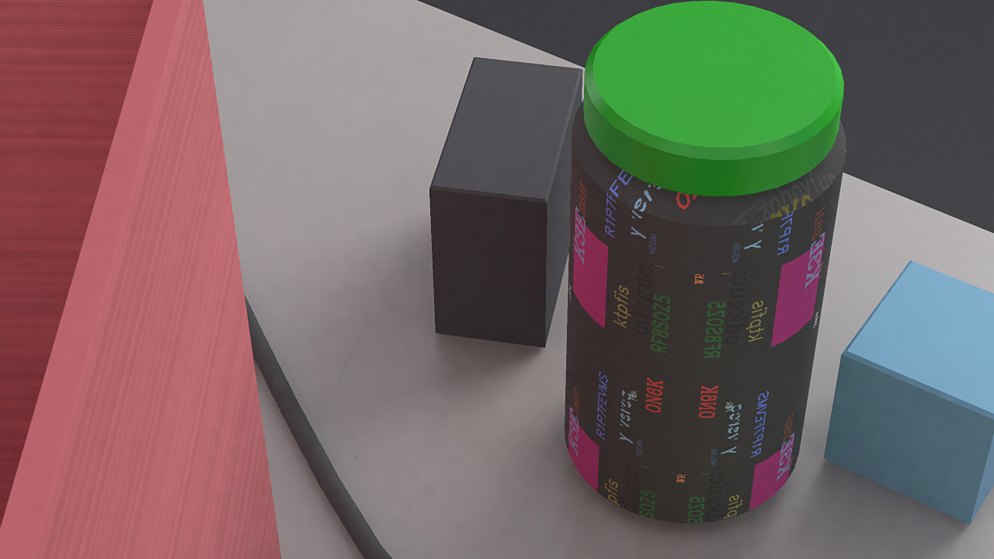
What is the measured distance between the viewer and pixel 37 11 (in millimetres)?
346

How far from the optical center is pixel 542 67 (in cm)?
57.8

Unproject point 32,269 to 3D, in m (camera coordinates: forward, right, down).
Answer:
(0.392, -0.098, -0.002)

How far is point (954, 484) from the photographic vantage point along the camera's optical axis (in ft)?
1.689

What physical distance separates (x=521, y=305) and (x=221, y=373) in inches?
7.79

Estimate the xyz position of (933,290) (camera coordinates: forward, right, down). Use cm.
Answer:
(52.6, 12.3, 0.3)

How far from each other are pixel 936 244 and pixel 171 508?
348 millimetres

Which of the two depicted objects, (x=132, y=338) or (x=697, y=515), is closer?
(x=132, y=338)

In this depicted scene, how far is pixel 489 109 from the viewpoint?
0.563 m

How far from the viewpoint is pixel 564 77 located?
57.5 centimetres

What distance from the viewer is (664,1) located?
5.795ft

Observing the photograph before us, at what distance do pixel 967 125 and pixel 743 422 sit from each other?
3.936ft

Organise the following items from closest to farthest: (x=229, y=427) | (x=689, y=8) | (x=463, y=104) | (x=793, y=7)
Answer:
(x=229, y=427)
(x=689, y=8)
(x=463, y=104)
(x=793, y=7)

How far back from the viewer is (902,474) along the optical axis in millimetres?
525

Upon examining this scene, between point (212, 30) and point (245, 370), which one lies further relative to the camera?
point (212, 30)

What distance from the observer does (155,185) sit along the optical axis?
1.019ft

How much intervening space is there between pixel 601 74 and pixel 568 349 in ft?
0.301
